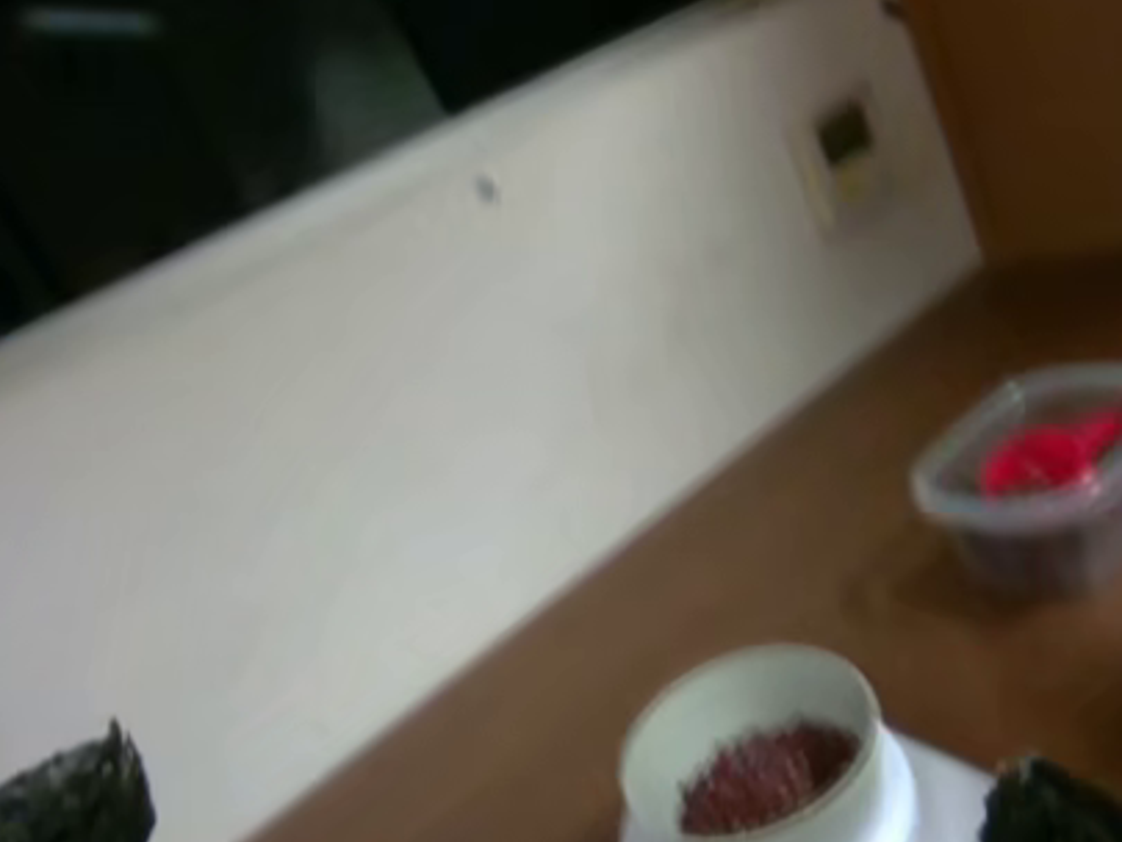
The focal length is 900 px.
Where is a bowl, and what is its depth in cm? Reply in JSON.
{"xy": [768, 685], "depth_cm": 45.1}
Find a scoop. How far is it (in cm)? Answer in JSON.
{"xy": [1045, 461], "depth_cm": 54.0}
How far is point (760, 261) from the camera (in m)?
0.91
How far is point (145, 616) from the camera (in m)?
0.62
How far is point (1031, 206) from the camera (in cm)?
102.1
